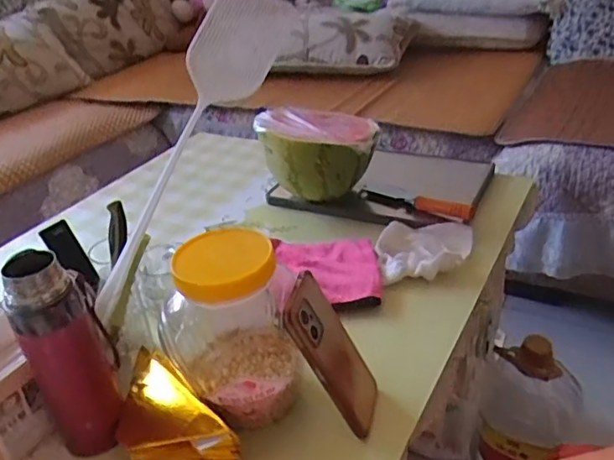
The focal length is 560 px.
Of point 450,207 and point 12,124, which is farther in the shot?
point 12,124

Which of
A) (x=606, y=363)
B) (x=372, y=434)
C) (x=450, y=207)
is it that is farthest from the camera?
(x=606, y=363)

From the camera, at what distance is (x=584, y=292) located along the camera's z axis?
1.318 metres

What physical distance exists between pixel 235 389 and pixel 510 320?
38.49 inches

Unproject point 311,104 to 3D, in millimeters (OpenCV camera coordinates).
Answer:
(17, -458, 2045)

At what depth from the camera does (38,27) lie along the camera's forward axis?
6.315 ft

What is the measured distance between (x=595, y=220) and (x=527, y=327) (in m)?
0.324

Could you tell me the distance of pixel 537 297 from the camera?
1.412 meters

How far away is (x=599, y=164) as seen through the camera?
1113 mm

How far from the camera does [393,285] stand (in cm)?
73.0

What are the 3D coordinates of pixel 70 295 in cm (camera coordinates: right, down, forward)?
(-21.6, 5.9, 51.0)

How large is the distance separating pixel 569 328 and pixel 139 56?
1784 millimetres

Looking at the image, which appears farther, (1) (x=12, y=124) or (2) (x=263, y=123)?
(1) (x=12, y=124)

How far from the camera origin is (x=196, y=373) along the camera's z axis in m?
0.535

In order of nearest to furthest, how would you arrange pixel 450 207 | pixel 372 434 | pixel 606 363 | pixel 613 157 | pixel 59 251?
pixel 372 434 → pixel 59 251 → pixel 450 207 → pixel 613 157 → pixel 606 363

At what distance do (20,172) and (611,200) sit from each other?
1371mm

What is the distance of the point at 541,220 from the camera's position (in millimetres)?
1200

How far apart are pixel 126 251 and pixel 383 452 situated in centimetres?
35.4

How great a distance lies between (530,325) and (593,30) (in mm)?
958

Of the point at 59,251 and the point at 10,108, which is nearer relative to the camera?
the point at 59,251

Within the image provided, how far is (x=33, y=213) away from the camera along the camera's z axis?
4.626 ft

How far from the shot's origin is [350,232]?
2.987ft

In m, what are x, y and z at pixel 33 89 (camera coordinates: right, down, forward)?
(-0.876, -0.450, 1.791)
